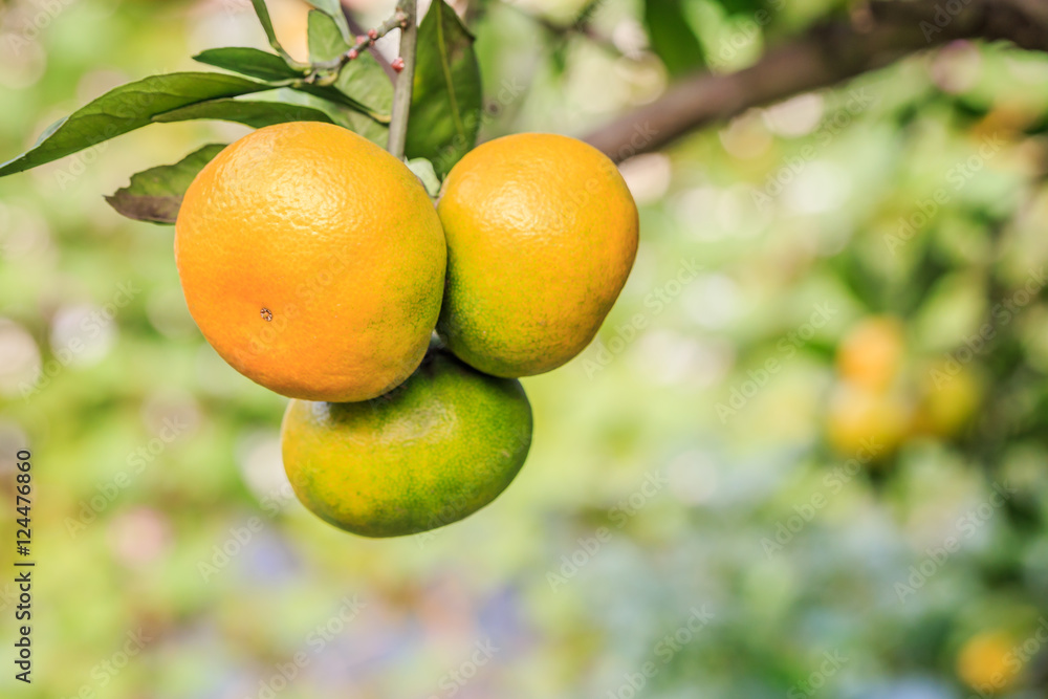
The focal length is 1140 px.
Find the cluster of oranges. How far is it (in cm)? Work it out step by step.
Pixel: (383, 292)
Edges: (194, 318), (618, 292)
Size in the image = √((618 - 194)² + (318 - 292)²) = 425 px
Actual size ≈ 11.7 cm
Distance = focal length · actual size / size in the image = 1140 · 11.7 / 425 = 31.4 cm
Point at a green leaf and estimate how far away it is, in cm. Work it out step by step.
Pixel: (245, 112)
Edges: (157, 114), (329, 116)
Size in the image = √((329 - 157)² + (116 - 114)²) = 172 px
Actual size ≈ 4.8 cm
Distance = focal length · actual size / size in the image = 1140 · 4.8 / 172 = 31.8 cm
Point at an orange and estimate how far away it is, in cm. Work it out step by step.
Pixel: (311, 261)
Edges: (230, 146), (399, 383)
Size in the image = √((399 - 230)² + (383 - 146)²) = 291 px
Actual size ≈ 7.4 cm
Distance = focal length · actual size / size in the image = 1140 · 7.4 / 291 = 29.0 cm
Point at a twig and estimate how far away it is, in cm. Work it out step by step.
Pixel: (363, 43)
Edges: (313, 74), (406, 14)
Size in the image = √((406 - 313)² + (74 - 14)²) = 111 px
Actual size ≈ 3.1 cm
Distance = focal length · actual size / size in the image = 1140 · 3.1 / 111 = 31.8 cm
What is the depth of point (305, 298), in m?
0.287
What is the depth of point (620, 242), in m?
0.324
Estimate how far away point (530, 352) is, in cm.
32.5
